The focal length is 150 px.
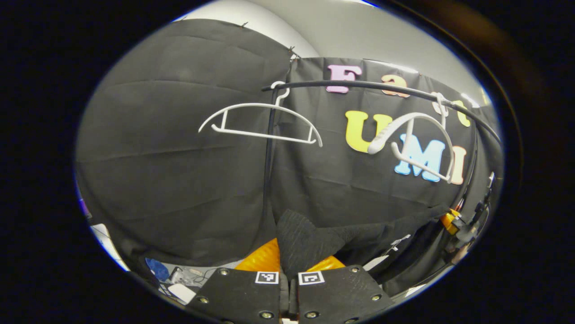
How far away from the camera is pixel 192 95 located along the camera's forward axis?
529 mm

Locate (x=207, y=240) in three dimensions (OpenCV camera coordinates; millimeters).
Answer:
(-561, 609, 768)

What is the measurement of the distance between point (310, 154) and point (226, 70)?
0.877 meters

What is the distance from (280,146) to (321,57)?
41.47 inches

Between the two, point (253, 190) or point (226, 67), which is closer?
point (226, 67)

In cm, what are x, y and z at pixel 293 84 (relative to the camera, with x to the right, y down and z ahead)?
(1.9, -25.7, 35.2)

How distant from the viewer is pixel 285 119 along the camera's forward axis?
1091 mm

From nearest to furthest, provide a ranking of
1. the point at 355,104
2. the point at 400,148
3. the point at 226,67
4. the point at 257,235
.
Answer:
the point at 226,67 < the point at 400,148 < the point at 355,104 < the point at 257,235

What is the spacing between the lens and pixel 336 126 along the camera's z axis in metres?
0.967

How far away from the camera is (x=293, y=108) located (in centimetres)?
106.4

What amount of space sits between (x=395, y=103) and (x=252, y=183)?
4.257 ft

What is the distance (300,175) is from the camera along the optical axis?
3.526ft

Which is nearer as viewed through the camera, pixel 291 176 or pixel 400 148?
pixel 400 148

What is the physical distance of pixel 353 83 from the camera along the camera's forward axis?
26.0 cm

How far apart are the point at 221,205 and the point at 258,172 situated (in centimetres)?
38.2

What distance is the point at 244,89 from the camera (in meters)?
0.770

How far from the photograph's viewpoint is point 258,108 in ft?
2.991

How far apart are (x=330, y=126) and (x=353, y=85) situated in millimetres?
747

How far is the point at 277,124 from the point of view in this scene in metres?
1.113

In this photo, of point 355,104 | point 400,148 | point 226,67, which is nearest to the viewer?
point 226,67

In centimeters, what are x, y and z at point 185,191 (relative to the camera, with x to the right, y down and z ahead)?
(-56.3, 17.1, 63.6)

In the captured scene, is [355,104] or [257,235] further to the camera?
[257,235]

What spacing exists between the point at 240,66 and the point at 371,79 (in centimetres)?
100.8
